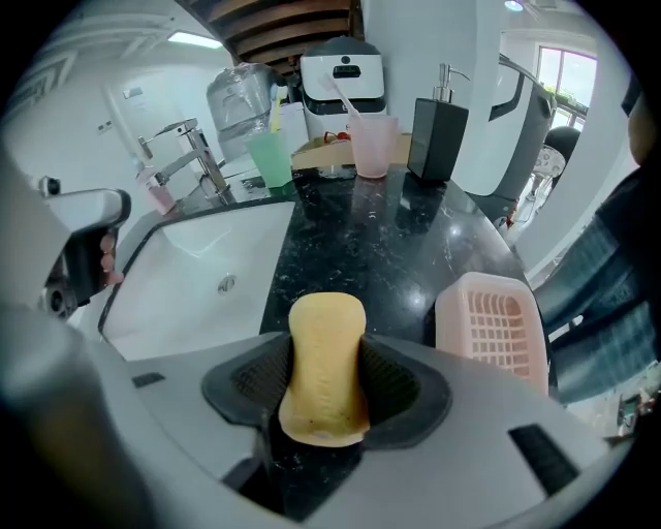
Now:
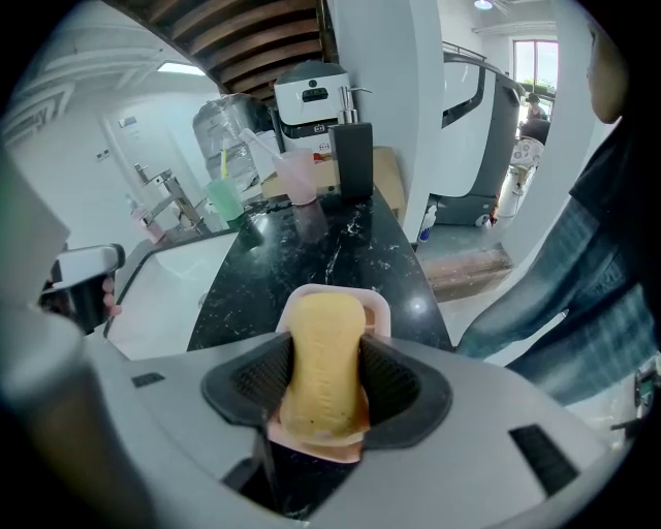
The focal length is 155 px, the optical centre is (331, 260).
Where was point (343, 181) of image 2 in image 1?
[430, 160]
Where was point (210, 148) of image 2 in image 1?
[224, 119]
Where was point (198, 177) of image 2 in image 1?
hidden
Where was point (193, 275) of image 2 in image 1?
[212, 254]
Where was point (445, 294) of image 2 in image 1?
hidden
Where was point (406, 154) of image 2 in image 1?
hidden
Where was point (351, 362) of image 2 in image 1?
on the gripper
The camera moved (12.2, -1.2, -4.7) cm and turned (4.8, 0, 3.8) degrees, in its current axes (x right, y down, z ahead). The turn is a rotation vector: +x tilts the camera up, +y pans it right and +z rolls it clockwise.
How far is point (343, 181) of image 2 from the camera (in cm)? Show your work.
In image 1: (430, 160)
Lens distortion: too large to triangulate
Depth by eye ≈ 25.7 cm
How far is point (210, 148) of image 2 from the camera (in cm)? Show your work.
In image 1: (224, 119)
Lens distortion: too large to triangulate
Depth by eye ≈ 91.1 cm
